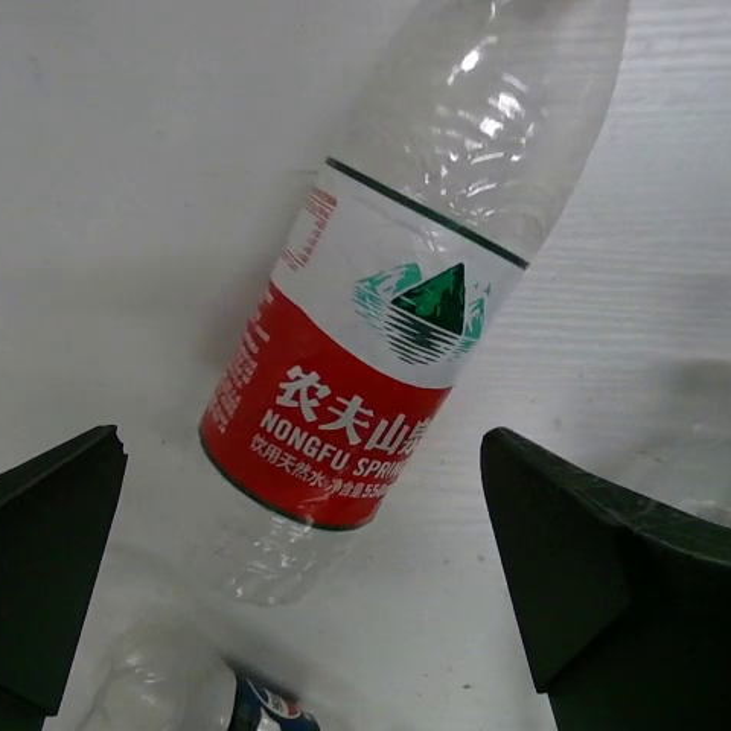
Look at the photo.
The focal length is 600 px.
remaining TCP advance to the bottle @ (445,183) ... 4.5 centimeters
the blue label @ (259,704) depth value ... 22.8 centimeters
